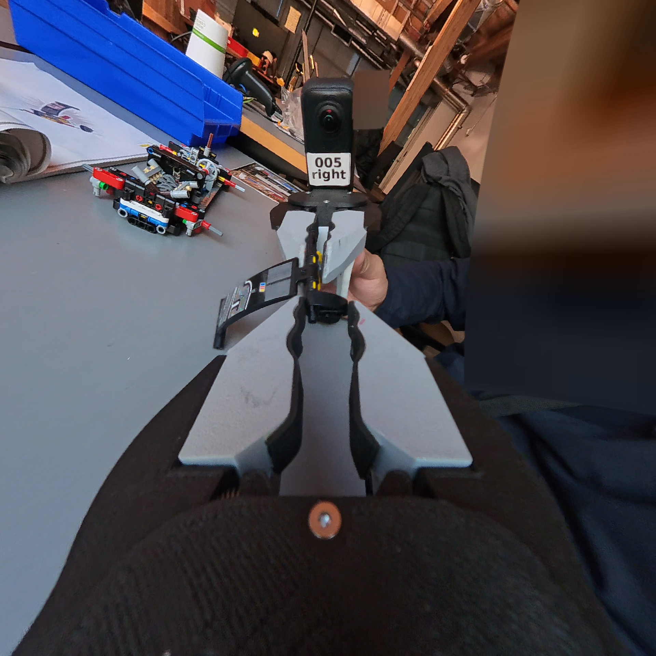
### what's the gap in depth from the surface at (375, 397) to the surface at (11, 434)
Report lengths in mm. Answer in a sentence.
The surface at (11, 434) is farther from the camera than the surface at (375, 397) by 38 millimetres.

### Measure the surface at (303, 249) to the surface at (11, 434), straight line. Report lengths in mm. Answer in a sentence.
The vector from the surface at (303, 249) to the surface at (11, 434) has a length of 161 millimetres.

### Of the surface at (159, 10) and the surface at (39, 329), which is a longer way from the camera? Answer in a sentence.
Of the surface at (159, 10) and the surface at (39, 329), the more remote from the camera is the surface at (159, 10).

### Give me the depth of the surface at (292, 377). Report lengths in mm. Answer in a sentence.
The camera's distance to the surface at (292, 377) comes out to 86 millimetres.

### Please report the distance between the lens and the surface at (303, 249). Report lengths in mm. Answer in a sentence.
The depth at the surface at (303, 249) is 169 millimetres.

